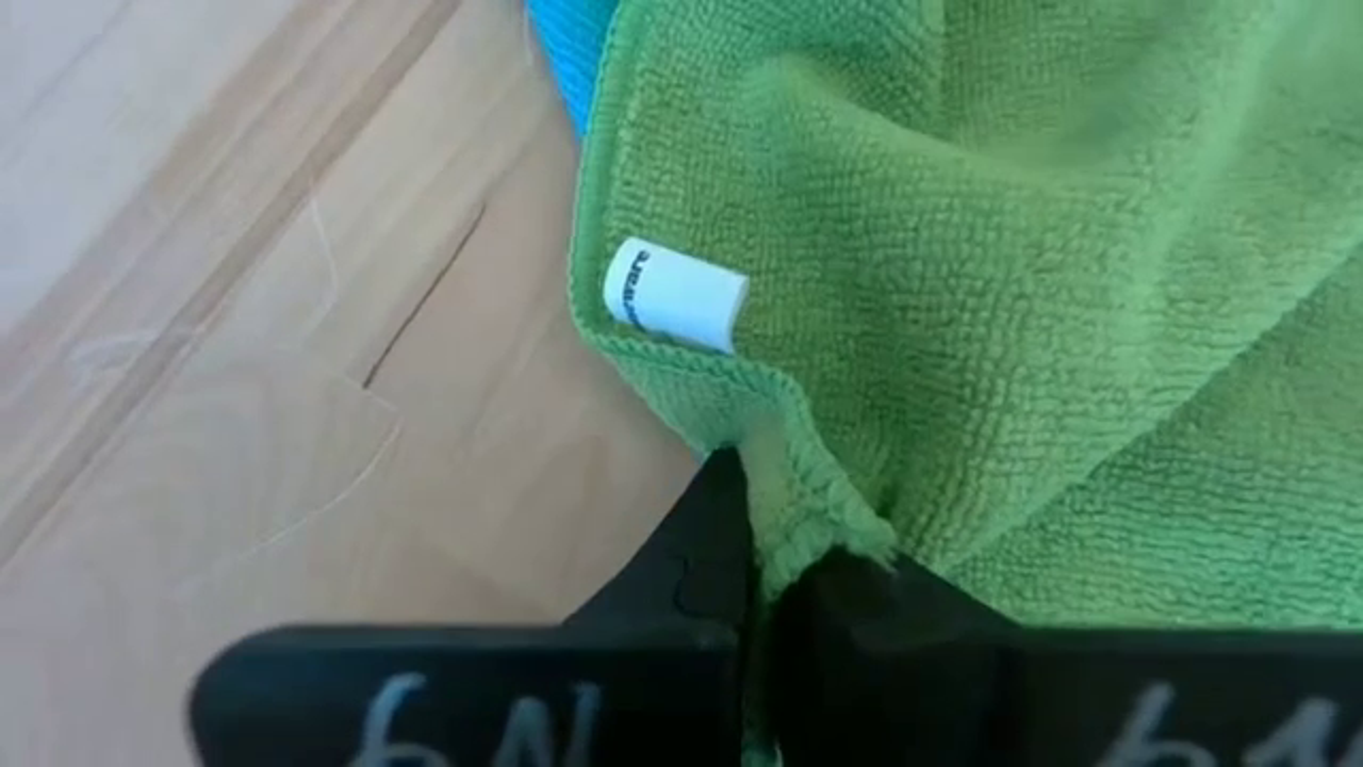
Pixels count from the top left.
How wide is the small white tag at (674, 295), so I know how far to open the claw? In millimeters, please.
13 millimeters
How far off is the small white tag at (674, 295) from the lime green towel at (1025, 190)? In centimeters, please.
5.8 centimeters
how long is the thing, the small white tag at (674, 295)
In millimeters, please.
22 millimeters
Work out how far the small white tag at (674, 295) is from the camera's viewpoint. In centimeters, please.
11.3 centimeters
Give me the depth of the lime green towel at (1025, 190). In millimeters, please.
109 millimeters
